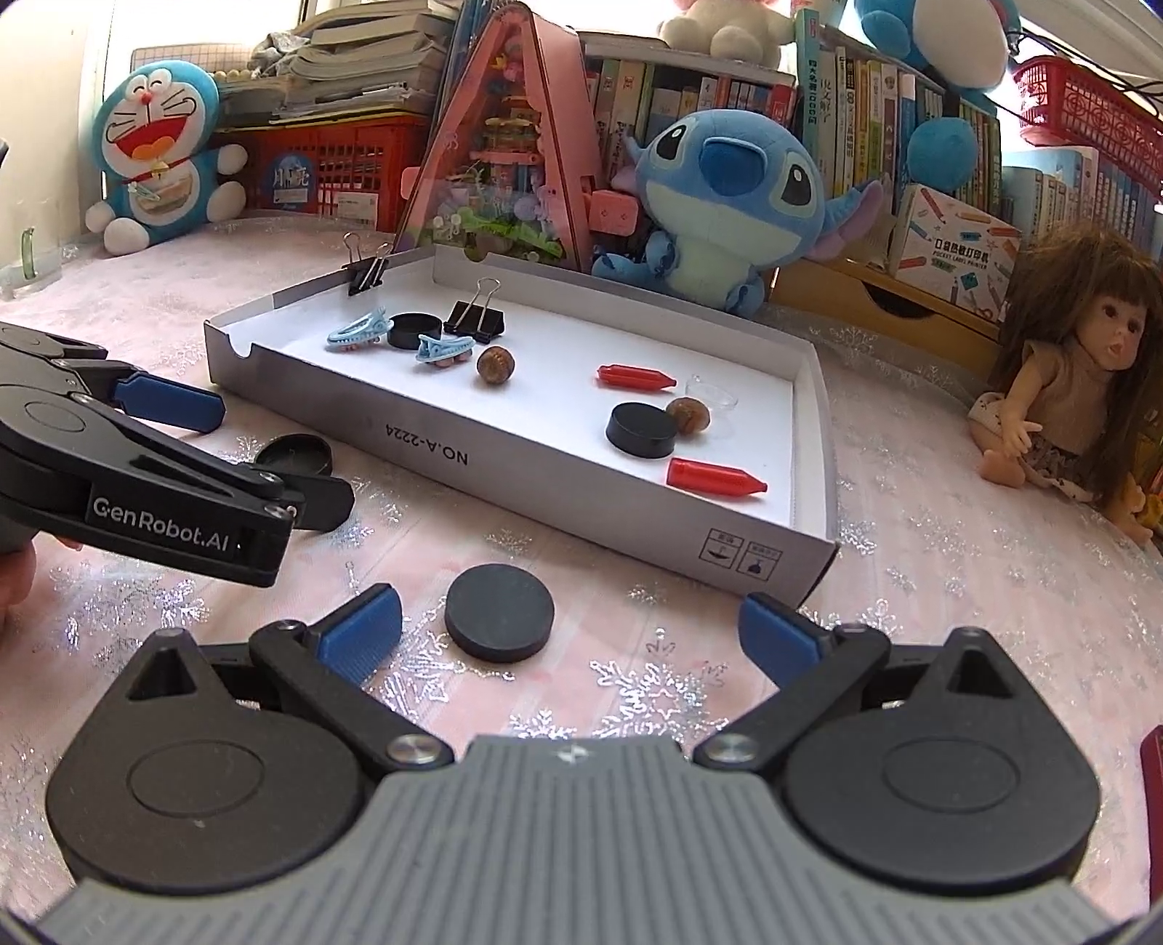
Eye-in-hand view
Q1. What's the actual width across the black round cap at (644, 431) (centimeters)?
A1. Around 3.1 cm, I'd say.

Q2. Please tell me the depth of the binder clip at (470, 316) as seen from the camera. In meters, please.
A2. Approximately 0.325 m.

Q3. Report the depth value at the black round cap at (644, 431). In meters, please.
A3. The black round cap at (644, 431) sits about 0.246 m away.

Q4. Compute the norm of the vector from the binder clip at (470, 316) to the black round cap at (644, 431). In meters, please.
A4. 0.147 m or so.

